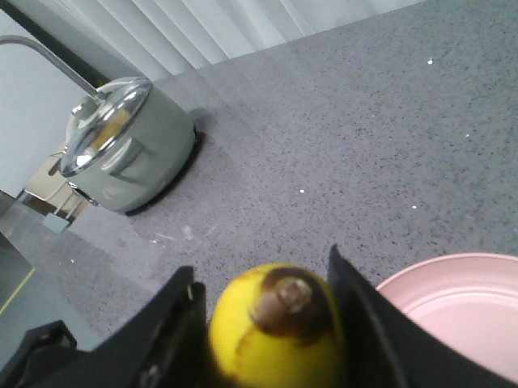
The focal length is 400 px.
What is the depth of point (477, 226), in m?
0.335
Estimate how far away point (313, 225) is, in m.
0.454
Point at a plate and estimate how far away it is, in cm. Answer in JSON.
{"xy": [461, 297], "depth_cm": 30.2}
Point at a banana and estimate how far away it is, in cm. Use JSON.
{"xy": [276, 335], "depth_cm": 7.8}
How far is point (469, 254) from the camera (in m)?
0.296
